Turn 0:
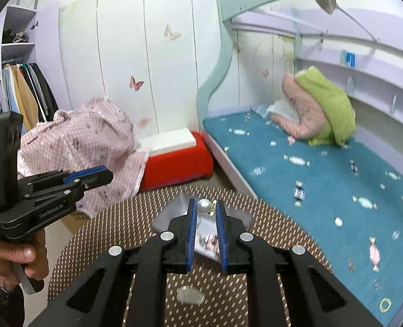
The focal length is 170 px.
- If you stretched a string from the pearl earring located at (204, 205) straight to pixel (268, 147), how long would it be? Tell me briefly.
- Best guess: 103.4 cm.
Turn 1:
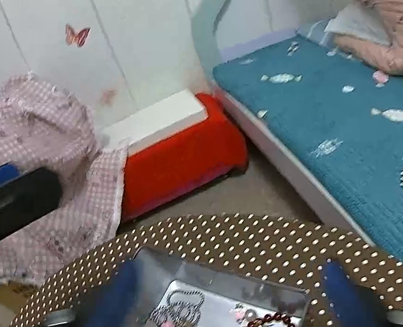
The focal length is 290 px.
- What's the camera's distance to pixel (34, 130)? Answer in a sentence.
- The camera is 92.2 cm from pixel (34, 130).
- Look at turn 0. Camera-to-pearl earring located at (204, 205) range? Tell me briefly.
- Around 13.1 cm.
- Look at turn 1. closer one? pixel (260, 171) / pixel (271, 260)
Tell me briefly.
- Closer: pixel (271, 260)
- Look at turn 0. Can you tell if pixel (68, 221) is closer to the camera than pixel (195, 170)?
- Yes.
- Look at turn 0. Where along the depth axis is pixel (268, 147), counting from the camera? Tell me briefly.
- 105.7 cm, roughly.
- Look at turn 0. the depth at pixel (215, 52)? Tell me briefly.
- Close to 122.5 cm.
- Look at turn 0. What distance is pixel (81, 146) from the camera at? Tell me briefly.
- Depth: 68.4 cm.
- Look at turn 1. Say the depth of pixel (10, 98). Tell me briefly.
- 92.1 cm or so.
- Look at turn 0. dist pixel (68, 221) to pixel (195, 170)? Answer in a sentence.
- I'd say 106.9 cm.
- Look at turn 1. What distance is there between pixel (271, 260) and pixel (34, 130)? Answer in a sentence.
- I'd say 97.2 cm.
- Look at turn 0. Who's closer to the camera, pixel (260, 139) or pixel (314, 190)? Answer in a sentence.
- Pixel (314, 190) is the nearer one.
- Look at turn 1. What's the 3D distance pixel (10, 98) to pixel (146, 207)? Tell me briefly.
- About 77.2 cm.
